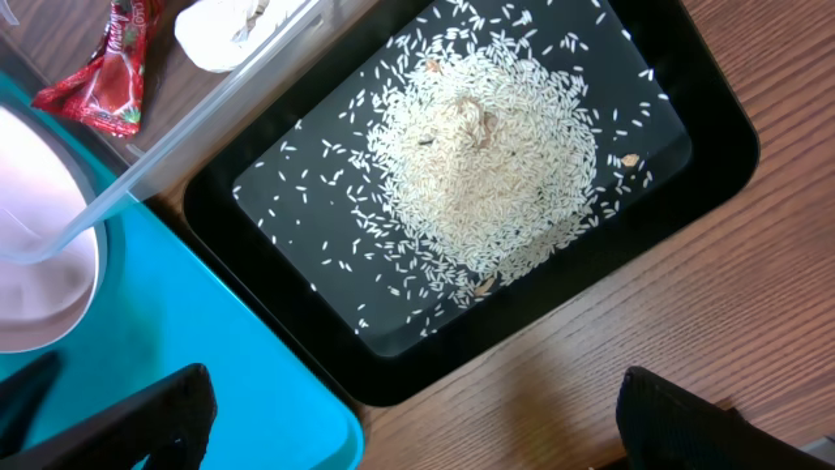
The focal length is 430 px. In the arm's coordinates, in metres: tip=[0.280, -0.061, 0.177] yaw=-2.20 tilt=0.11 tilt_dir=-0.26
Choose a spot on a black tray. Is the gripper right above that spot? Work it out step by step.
Black tray: at (381, 366)
Going straight down, the gripper lands at: (427, 196)
Error right in the image ~ -0.031 m
Error up in the image ~ -0.126 m
Image right, in the arm's axes = (cos(yaw), sin(yaw)) = (cos(-2.20), sin(-2.20)) = (-0.589, -0.808)
Image up, in the arm's axes = (-sin(yaw), cos(yaw)) = (0.808, -0.589)
Move = error right * image right + error up * image up = -0.031 * (-0.589, -0.808) + (-0.126) * (0.808, -0.589) = (-0.084, 0.099) m
Target = tip + move = (0.280, -0.061) + (-0.084, 0.099) = (0.196, 0.038) m
Distance to move = sqrt((-0.084)**2 + 0.099**2) = 0.130 m
Lined up (within 0.02 m)? 0.130 >= 0.02, so no
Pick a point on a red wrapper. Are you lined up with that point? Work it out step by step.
Red wrapper: at (97, 97)
Going straight down, the gripper lands at: (427, 196)
Error right in the image ~ -0.198 m
Error up in the image ~ 0.059 m
Image right, in the arm's axes = (cos(yaw), sin(yaw)) = (cos(-2.20), sin(-2.20)) = (-0.589, -0.808)
Image up, in the arm's axes = (-sin(yaw), cos(yaw)) = (0.808, -0.589)
Move = error right * image right + error up * image up = -0.198 * (-0.589, -0.808) + 0.059 * (0.808, -0.589) = (0.164, 0.125) m
Target = tip + move = (0.280, -0.061) + (0.164, 0.125) = (0.444, 0.064) m
Distance to move = sqrt(0.164**2 + 0.125**2) = 0.206 m
Lined up (within 0.02 m)? 0.206 >= 0.02, so no
